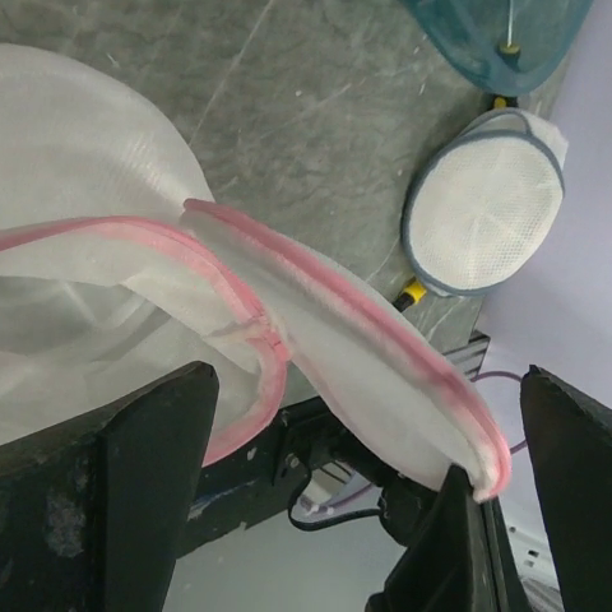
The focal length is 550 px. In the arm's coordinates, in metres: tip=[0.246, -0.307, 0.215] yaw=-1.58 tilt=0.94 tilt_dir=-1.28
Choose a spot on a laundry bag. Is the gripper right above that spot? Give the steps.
Laundry bag: at (42, 149)
Where the gripper would land: (59, 200)
Offset right in the picture ≈ -0.003 m
Offset up in the picture ≈ 0.026 m
Picture right, in the arm's axes = (cos(yaw), sin(yaw)) = (cos(-1.58), sin(-1.58)) = (-0.009, -1.000)
Picture up, in the arm's axes = (-sin(yaw), cos(yaw)) = (1.000, -0.009)
Move = offset right · picture right + offset up · picture up = -0.003 · (-0.009, -1.000) + 0.026 · (1.000, -0.009) = (0.026, 0.003) m
Goal = tip + move = (0.246, -0.307) + (0.026, 0.003) = (0.272, -0.304) m
Distance to move = √(0.026² + 0.003²) = 0.026 m
Lined up (within 0.02 m)? 0.026 ≥ 0.02, so no
